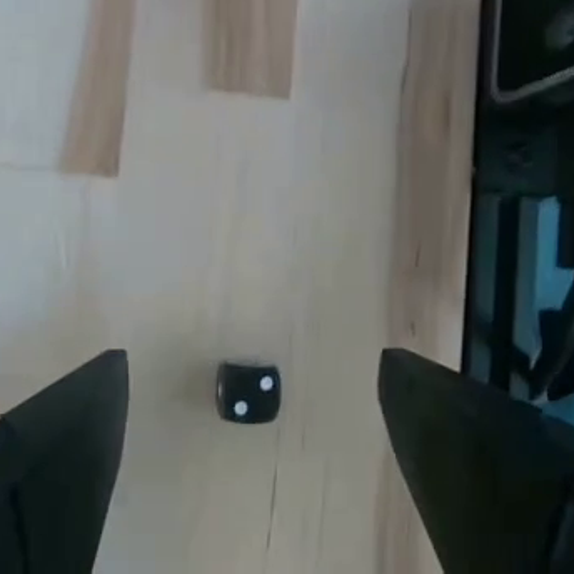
Input: Tell me if the die would slide into a 0.028 meters opening without touching the sides. True or false?
Output: true
Input: Estimate the distance between the camera and the die. Answer in metres. Round it. Just the number.
Output: 0.13
